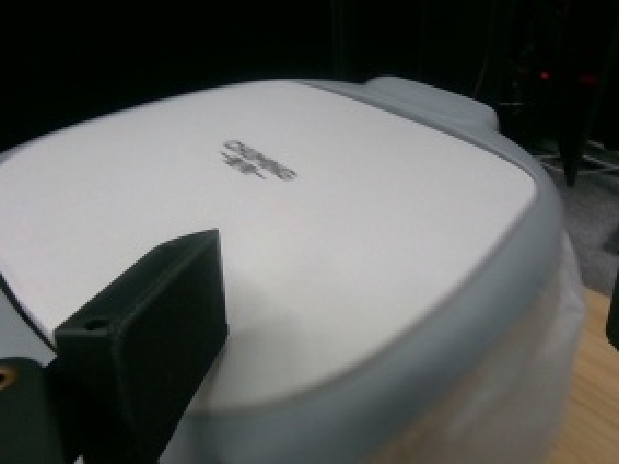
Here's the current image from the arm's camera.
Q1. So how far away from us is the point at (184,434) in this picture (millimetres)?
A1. 82 mm

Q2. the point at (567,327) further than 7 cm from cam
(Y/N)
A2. Y

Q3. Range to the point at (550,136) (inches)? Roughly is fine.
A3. 77 in

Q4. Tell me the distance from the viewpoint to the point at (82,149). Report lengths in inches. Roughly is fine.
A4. 7 in

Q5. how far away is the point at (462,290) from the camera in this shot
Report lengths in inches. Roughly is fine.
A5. 4 in

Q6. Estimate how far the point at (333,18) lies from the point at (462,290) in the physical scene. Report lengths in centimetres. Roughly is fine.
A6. 146 cm

